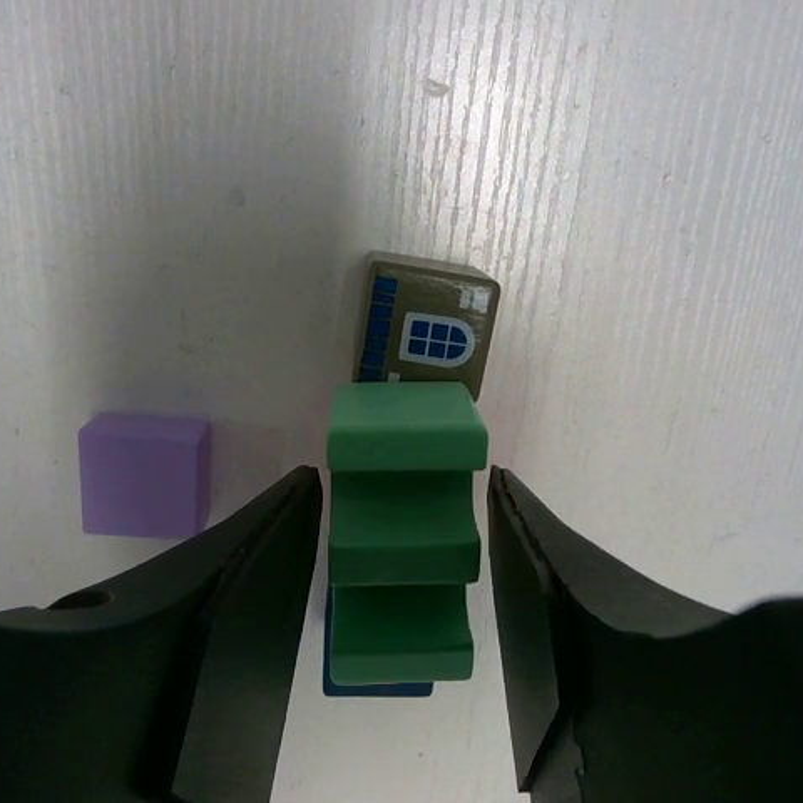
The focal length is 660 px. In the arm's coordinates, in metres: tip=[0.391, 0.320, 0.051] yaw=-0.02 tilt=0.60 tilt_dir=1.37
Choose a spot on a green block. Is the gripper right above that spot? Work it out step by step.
Green block: at (387, 425)
Where the gripper would land: (402, 484)
Error right in the picture ≈ -0.004 m
Error up in the picture ≈ 0.021 m
Picture right, in the arm's axes = (cos(yaw), sin(yaw)) = (cos(-0.02), sin(-0.02)) = (1.000, -0.020)
Picture up, in the arm's axes = (-sin(yaw), cos(yaw)) = (0.020, 1.000)
Move = error right * picture right + error up * picture up = -0.004 * (1.000, -0.020) + 0.021 * (0.020, 1.000) = (-0.004, 0.021) m
Goal = tip + move = (0.391, 0.320) + (-0.004, 0.021) = (0.387, 0.341) m
Distance to move = sqrt((-0.004)^2 + 0.021^2) = 0.021 m
Lined up (within 0.02 m)? 0.021 >= 0.02, so no
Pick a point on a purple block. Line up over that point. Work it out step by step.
Purple block: at (146, 464)
Where the gripper would land: (402, 484)
Error right in the picture ≈ -0.064 m
Error up in the picture ≈ -0.002 m
Picture right, in the arm's axes = (cos(yaw), sin(yaw)) = (cos(-0.02), sin(-0.02)) = (1.000, -0.020)
Picture up, in the arm's axes = (-sin(yaw), cos(yaw)) = (0.020, 1.000)
Move = error right * picture right + error up * picture up = -0.064 * (1.000, -0.020) + (-0.002) * (0.020, 1.000) = (-0.064, -0.001) m
Goal = tip + move = (0.391, 0.320) + (-0.064, -0.001) = (0.327, 0.319) m
Distance to move = sqrt((-0.064)^2 + (-0.001)^2) = 0.064 m
Lined up before the move (within 0.02 m)? 0.064 >= 0.02, so no
